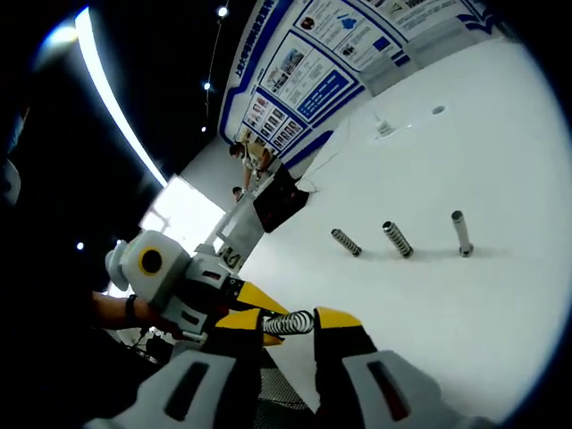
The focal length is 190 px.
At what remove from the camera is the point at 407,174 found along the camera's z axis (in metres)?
0.279

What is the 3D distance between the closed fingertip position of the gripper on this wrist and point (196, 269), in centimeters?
11.7

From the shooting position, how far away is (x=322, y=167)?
0.733 metres

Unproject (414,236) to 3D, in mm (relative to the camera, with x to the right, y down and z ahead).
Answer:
(159, 19, 201)

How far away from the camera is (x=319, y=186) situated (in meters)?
0.616

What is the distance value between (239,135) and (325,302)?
172.62 inches

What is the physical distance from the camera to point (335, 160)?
651 millimetres

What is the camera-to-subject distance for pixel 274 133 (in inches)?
129.68

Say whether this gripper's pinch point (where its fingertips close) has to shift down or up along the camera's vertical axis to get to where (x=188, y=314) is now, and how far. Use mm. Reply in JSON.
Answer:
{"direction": "down", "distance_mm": 26}

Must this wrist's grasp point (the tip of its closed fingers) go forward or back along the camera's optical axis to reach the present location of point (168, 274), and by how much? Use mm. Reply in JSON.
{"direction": "forward", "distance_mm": 31}

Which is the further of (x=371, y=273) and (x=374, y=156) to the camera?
(x=374, y=156)

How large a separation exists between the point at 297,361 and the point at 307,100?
2.824 meters

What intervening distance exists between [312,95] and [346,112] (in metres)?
0.523

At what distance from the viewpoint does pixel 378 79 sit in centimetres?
129.2

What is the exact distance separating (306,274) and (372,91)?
1.946 m

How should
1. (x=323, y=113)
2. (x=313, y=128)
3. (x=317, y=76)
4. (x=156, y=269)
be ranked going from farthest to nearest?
(x=313, y=128), (x=323, y=113), (x=317, y=76), (x=156, y=269)

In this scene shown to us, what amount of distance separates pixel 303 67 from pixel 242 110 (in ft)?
5.647

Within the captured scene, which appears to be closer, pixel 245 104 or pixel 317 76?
pixel 317 76

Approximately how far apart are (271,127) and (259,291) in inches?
139.74

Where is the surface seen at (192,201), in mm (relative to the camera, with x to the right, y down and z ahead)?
(-2314, -473, 4078)

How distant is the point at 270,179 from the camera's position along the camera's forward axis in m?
2.289

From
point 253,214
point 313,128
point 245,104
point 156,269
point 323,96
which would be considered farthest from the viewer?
point 245,104

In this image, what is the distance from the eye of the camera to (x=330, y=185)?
547 mm

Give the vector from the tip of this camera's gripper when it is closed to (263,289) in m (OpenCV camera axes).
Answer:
(-0.071, 0.113, 0.336)

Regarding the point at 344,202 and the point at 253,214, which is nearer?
the point at 344,202

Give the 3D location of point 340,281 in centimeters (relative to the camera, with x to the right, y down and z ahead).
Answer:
(7.7, 9.0, 26.7)

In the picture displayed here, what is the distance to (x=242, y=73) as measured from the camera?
7.449 ft
